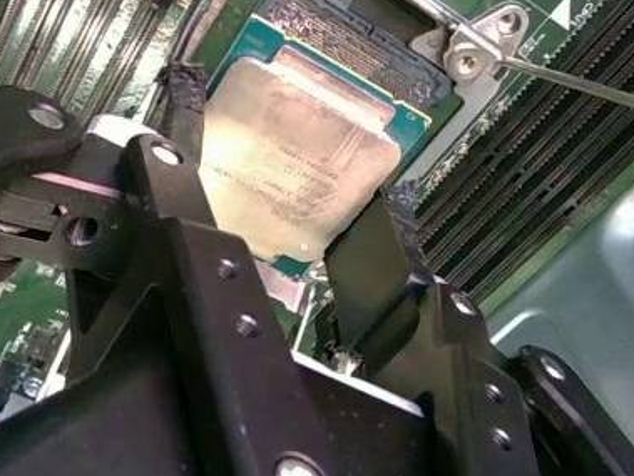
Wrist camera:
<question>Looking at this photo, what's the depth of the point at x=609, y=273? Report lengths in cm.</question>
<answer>The camera is 19.5 centimetres from the point at x=609, y=273.</answer>
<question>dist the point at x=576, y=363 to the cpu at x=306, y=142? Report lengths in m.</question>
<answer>About 0.101 metres apart.</answer>
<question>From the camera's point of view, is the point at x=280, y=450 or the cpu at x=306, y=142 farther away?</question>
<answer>The cpu at x=306, y=142 is more distant.</answer>
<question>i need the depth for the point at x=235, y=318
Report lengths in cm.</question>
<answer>7.7 centimetres.</answer>
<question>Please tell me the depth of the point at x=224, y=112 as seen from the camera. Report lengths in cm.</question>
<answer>About 13.6 centimetres from the camera.</answer>
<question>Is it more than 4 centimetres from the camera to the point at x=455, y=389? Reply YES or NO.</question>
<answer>YES.</answer>
